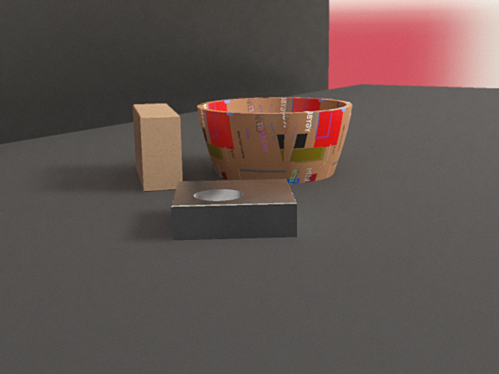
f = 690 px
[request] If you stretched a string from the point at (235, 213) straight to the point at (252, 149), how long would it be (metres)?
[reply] 0.143
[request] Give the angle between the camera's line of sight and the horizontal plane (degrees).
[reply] 13
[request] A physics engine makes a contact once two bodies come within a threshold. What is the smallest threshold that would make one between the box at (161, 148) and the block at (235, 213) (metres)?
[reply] 0.066
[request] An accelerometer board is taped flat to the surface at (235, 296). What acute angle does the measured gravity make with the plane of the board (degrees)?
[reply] 90
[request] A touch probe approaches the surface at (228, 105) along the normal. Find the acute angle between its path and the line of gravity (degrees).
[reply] 83
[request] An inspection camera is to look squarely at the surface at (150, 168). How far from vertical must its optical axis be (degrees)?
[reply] 90
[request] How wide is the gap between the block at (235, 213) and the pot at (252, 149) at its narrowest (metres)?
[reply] 0.069
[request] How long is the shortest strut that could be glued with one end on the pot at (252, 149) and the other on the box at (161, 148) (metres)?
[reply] 0.021
